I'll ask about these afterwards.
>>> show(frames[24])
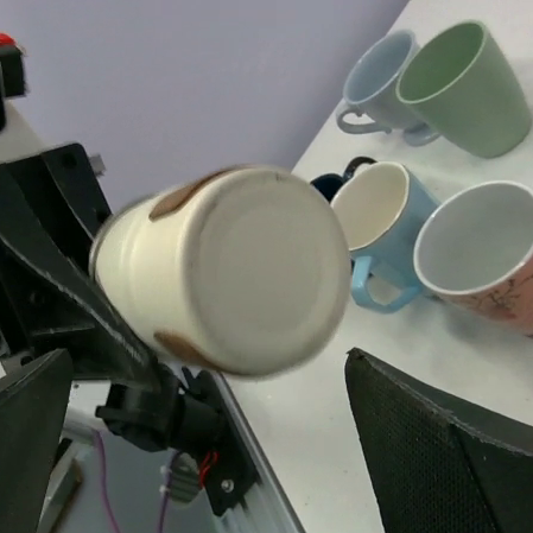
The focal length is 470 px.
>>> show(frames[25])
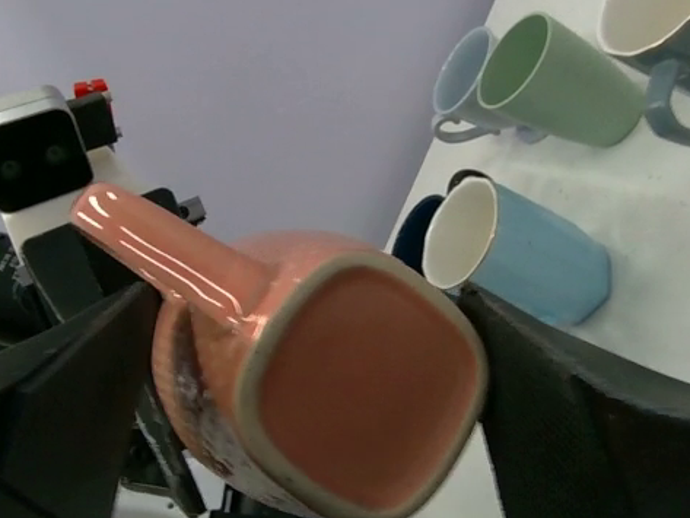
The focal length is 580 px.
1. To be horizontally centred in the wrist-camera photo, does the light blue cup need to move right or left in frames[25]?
left
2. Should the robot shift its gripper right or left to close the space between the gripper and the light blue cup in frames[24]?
right
